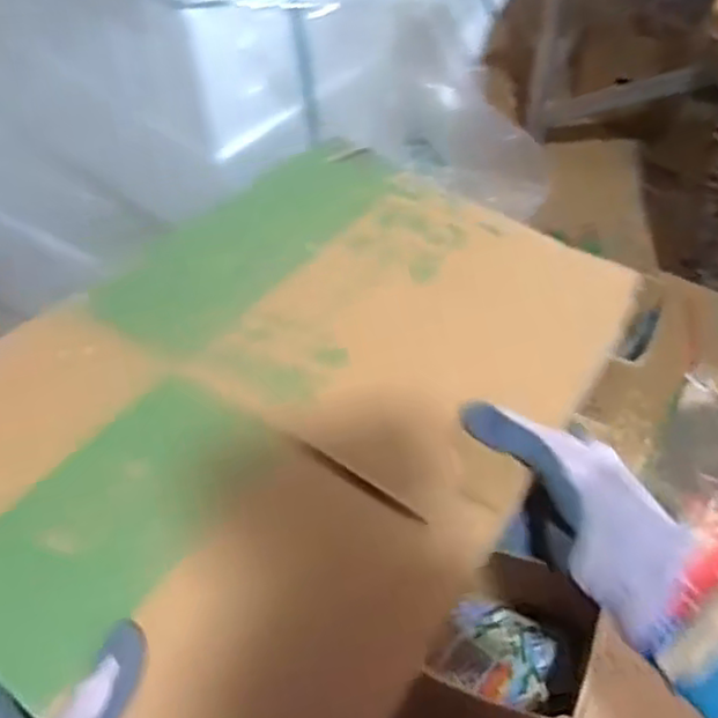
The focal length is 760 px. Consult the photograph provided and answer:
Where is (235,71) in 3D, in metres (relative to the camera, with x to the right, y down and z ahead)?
(-0.127, -0.296, 0.762)

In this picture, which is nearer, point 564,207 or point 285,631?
point 285,631

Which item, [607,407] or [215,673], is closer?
[215,673]

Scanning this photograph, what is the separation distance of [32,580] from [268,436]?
14.4cm

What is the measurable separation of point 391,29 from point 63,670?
775mm

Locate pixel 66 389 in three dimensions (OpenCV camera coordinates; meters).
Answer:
(-0.191, 0.019, 0.490)

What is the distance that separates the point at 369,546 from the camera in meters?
0.414

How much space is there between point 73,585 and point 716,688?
30.6cm

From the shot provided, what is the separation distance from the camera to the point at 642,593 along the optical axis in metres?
0.373

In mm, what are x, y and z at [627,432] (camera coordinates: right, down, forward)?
(339, 92, 983)

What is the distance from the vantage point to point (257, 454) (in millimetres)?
436

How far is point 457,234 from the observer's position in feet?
1.875

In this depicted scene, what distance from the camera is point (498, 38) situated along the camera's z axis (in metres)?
2.349

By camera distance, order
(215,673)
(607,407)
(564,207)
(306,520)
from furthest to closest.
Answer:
1. (564,207)
2. (607,407)
3. (306,520)
4. (215,673)

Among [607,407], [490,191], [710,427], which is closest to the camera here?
[607,407]

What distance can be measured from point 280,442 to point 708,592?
0.751ft

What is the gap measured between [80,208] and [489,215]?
0.923 meters

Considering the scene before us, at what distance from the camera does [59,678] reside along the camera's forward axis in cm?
35.3

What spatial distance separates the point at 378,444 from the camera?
44.8 centimetres

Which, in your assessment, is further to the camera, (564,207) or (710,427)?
(564,207)

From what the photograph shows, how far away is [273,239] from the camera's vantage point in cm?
56.7

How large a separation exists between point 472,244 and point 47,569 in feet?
1.179

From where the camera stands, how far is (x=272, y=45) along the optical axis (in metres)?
0.777
